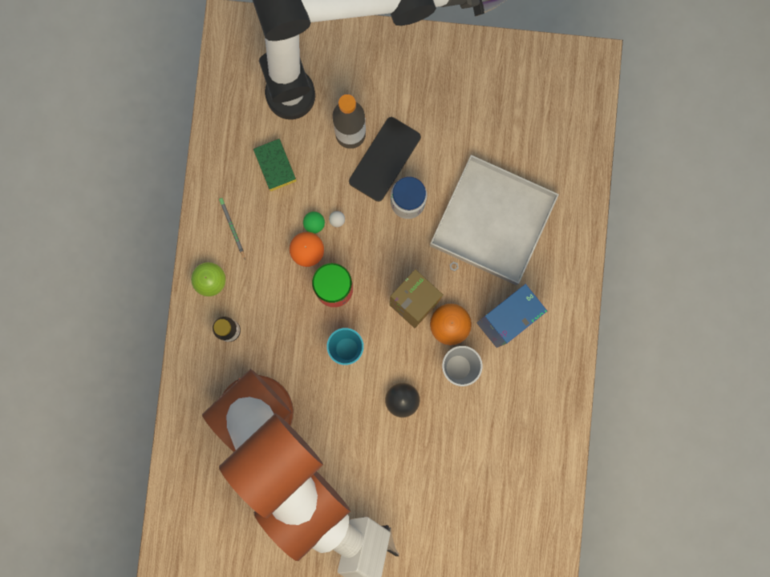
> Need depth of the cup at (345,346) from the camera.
2.13 m.
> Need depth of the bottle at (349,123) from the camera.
2.01 m.
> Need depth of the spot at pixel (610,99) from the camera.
2.18 m.
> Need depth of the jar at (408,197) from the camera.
2.06 m.
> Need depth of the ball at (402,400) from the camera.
2.06 m.
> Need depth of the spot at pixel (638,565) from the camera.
2.81 m.
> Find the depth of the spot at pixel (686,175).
2.91 m.
